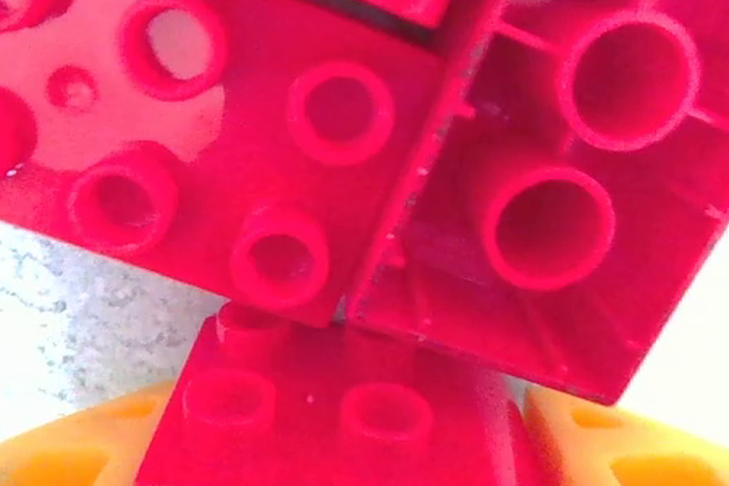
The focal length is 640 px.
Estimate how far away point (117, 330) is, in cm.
9.0
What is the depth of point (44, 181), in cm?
6.2
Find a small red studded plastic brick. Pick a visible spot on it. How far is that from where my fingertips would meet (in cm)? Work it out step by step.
Where the fingertips would meet: at (362, 425), depth ~ 9.3 cm
Small red studded plastic brick: at (333, 451), depth ~ 6.5 cm
Forward = object depth - fingertip depth = 6.5 - 9.3 = -2.8 cm
Right of the fingertips ~ -0.3 cm
Down from the fingertips ~ -0.8 cm
Distance = sqrt(forward**2 + right**2 + down**2) = sqrt((-2.8)**2 + (-0.3)**2 + (-0.8)**2) = 2.9 cm
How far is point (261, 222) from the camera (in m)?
0.061
